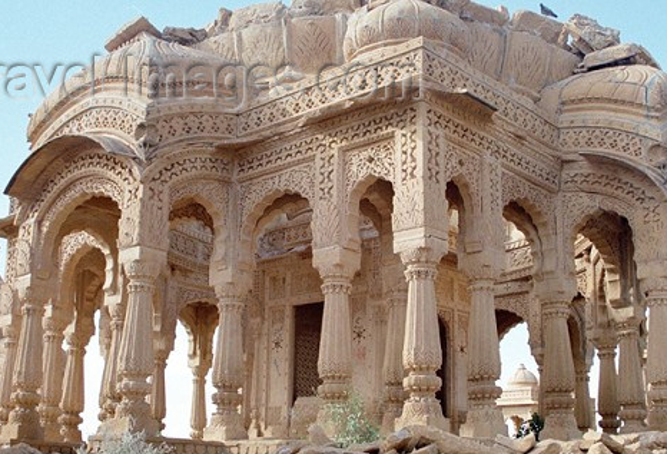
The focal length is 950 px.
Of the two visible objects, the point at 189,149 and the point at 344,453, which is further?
the point at 189,149

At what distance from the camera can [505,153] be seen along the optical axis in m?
11.5

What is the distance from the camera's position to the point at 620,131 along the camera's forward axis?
1200cm

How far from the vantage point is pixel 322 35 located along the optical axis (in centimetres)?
1374

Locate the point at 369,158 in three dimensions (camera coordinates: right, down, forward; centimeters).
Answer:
(41, -77, 1064)

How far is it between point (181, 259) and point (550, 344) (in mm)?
7180

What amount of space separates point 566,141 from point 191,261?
729 centimetres

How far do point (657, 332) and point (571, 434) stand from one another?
5.36 ft

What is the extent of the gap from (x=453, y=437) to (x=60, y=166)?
8.55 meters

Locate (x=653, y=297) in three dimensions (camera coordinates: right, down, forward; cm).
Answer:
(398, 87, 1162)

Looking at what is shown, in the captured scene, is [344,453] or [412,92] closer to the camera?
[344,453]

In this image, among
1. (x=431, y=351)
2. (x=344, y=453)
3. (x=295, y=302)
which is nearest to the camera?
(x=344, y=453)

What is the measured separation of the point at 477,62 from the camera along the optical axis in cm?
1311

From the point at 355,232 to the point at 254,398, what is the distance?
5.26 metres

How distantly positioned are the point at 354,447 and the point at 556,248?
24.4 feet

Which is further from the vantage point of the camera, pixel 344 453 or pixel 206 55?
pixel 206 55

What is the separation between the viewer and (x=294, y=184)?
11442 millimetres

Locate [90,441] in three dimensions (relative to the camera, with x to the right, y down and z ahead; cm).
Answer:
(-271, 240, 1062)

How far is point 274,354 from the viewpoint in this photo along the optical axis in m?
15.2

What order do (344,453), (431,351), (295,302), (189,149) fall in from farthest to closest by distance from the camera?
(295,302) > (189,149) > (431,351) > (344,453)

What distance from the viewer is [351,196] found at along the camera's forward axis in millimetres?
10772

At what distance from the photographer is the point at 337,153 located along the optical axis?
10967 millimetres

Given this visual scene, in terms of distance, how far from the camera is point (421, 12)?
36.4 ft
